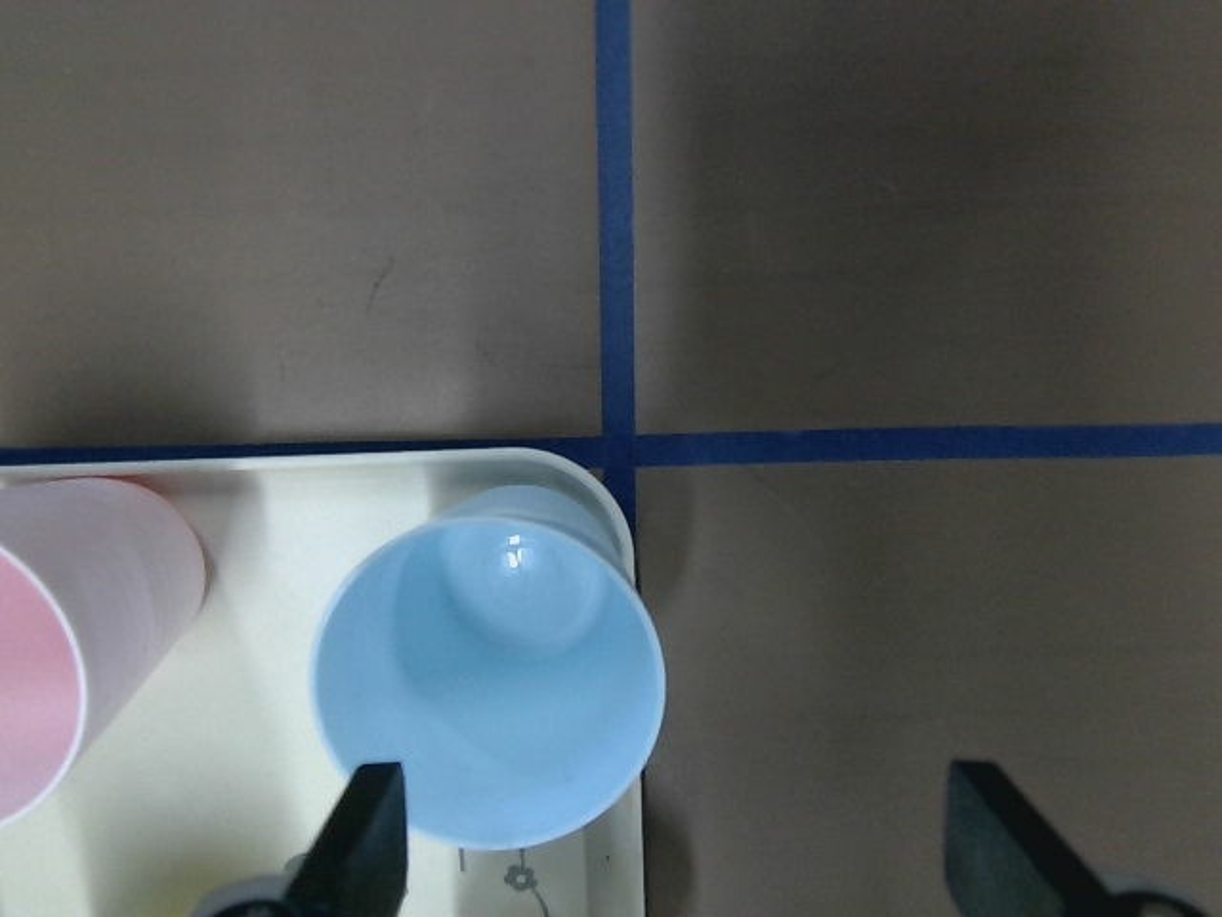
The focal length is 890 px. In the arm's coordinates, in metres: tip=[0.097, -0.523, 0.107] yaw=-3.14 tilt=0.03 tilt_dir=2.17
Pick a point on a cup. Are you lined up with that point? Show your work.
Cup: at (489, 654)
Spot straight below the gripper: (670, 697)
Error right in the image: about -0.049 m
Error up in the image: about -0.014 m (measured in the arm's xy plane; from this camera angle, the point appears above the landing spot)
Image right, in the arm's axes = (cos(yaw), sin(yaw)) = (cos(-3.14), sin(-3.14)) = (-1.000, -0.002)
Image up, in the arm's axes = (-sin(yaw), cos(yaw)) = (0.002, -1.000)
Move = error right * image right + error up * image up = -0.049 * (-1.000, -0.002) + (-0.014) * (0.002, -1.000) = (0.049, 0.014) m
Goal = tip + move = (0.097, -0.523) + (0.049, 0.014) = (0.146, -0.509) m
Distance to move = sqrt(0.049^2 + 0.014^2) = 0.051 m
Lined up (within 0.02 m)? 0.051 >= 0.02, so no
